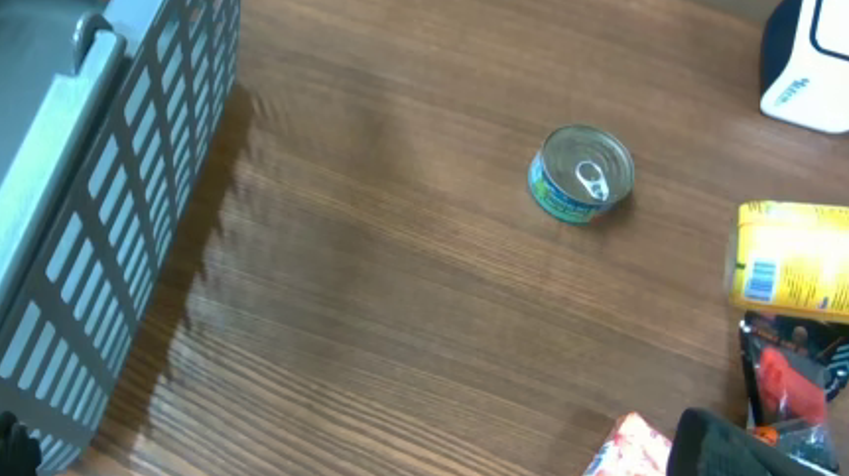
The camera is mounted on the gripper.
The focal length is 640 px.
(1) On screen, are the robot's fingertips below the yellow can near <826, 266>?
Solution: yes
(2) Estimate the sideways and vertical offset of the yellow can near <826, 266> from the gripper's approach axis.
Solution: 21.9 centimeters to the right / 7.6 centimeters down
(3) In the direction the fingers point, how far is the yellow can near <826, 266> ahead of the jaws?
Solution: 18.2 centimeters
